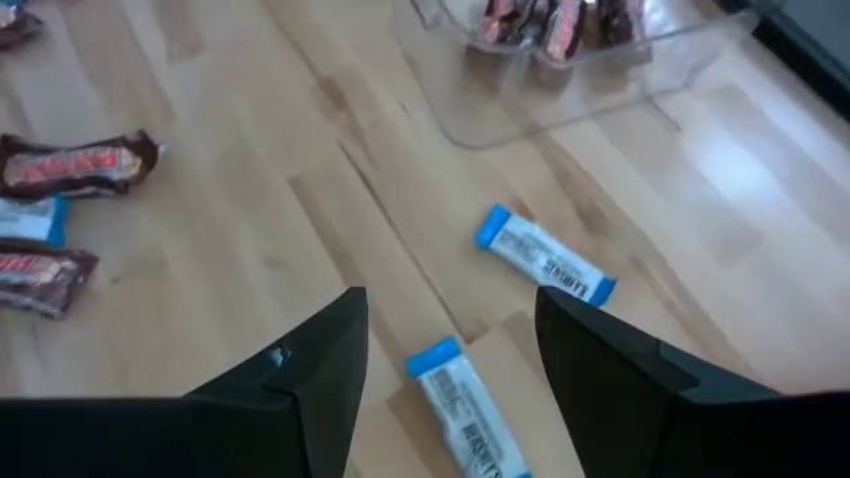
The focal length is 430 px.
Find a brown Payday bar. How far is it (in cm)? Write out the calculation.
Position in the image: (43, 274)
Endpoints: (45, 315), (49, 250)
Span in pixels = √((49 - 45)² + (315 - 250)²) = 65 px
Actual span ≈ 3.8 cm
Depth = focal length · actual span / span in pixels = 430 · 3.8 / 65 = 25.1 cm
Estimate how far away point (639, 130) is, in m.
0.33
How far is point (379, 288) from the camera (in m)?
0.27
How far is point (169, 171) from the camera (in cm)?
28.7
